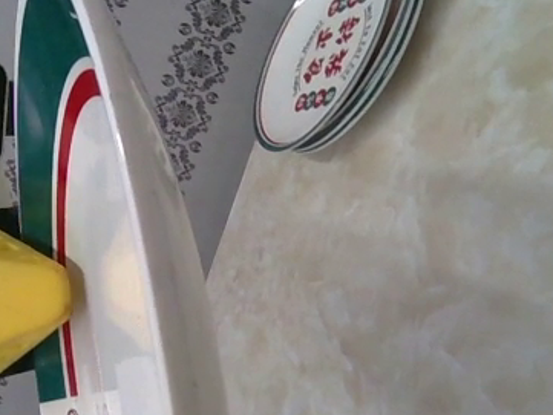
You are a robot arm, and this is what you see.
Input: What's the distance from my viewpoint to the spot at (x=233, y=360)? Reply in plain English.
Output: Roughly 54.9cm from the viewpoint.
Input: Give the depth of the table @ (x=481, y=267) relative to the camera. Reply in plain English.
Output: It's about 33.3cm away.
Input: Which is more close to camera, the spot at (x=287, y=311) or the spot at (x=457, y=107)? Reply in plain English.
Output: I'd say the spot at (x=457, y=107).
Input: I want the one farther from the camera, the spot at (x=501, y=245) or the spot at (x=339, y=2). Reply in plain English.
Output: Probably the spot at (x=339, y=2).
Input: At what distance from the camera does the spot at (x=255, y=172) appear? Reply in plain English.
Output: 64.0cm.
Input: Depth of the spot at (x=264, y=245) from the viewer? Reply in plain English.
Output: Roughly 56.5cm.
